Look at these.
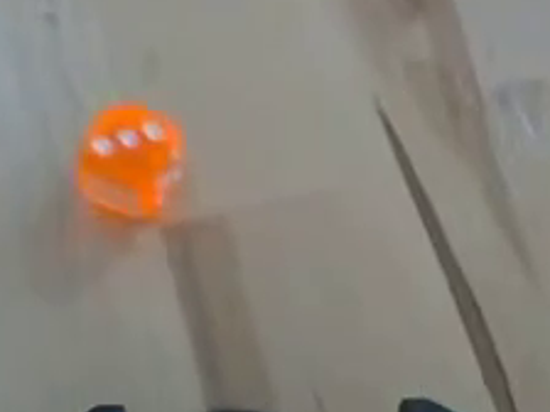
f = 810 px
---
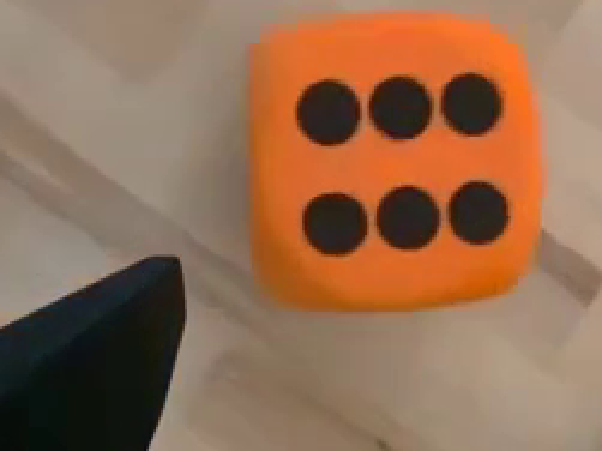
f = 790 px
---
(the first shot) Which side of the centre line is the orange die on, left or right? left
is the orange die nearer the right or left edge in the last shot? right
